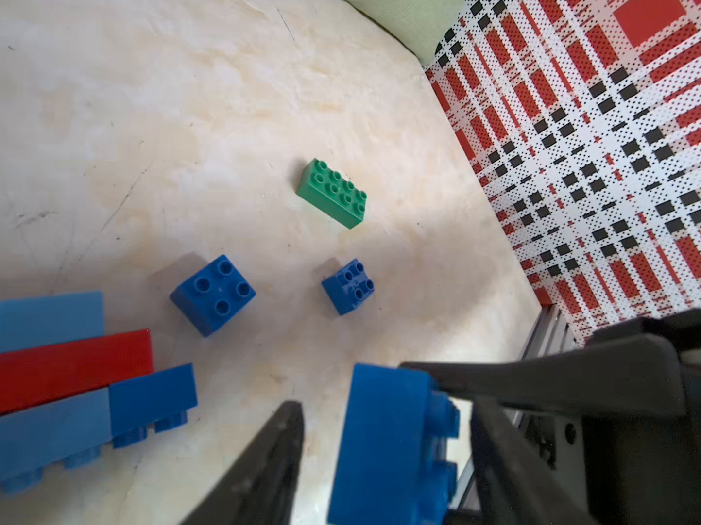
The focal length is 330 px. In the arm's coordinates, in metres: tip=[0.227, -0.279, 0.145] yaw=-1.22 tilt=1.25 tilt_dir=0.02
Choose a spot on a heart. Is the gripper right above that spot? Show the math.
Heart: pixel (30, 385)
Where the gripper would land: (207, 453)
Error right in the picture ≈ -0.079 m
Error up in the picture ≈ 0.013 m
Picture right, in the arm's axes = (cos(yaw), sin(yaw)) = (cos(-1.22), sin(-1.22)) = (0.344, -0.939)
Picture up, in the arm's axes = (-sin(yaw), cos(yaw)) = (0.939, 0.344)
Move = error right × picture right + error up × picture up = -0.079 × (0.344, -0.939) + 0.013 × (0.939, 0.344) = (-0.015, 0.079) m
Goal = tip + move = (0.227, -0.279) + (-0.015, 0.079) = (0.212, -0.200) m
Distance to move = √((-0.015)² + 0.079²) = 0.080 m
Lined up (within 0.02 m)? 0.080 ≥ 0.02, so no
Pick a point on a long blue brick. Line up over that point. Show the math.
Long blue brick: pixel (388, 446)
Where the gripper would land: (207, 453)
Error right in the picture ≈ -0.012 m (as if seen from straight overhead; perspective puts the point's pixel right of the landing spot)
Error up in the picture ≈ -0.009 m (as if seen from straight overhead; perspective puts the point's pixel above the landing spot)
Picture right, in the arm's axes = (cos(yaw), sin(yaw)) = (cos(-1.22), sin(-1.22)) = (0.344, -0.939)
Picture up, in the arm's axes = (-sin(yaw), cos(yaw)) = (0.939, 0.344)
Move = error right × picture right + error up × picture up = -0.012 × (0.344, -0.939) + (-0.009) × (0.939, 0.344) = (-0.013, 0.008) m
Goal = tip + move = (0.227, -0.279) + (-0.013, 0.008) = (0.214, -0.271) m
Distance to move = √((-0.013)² + 0.008²) = 0.015 m
Already lined up (within 0.02 m)? 0.015 < 0.02, so yes
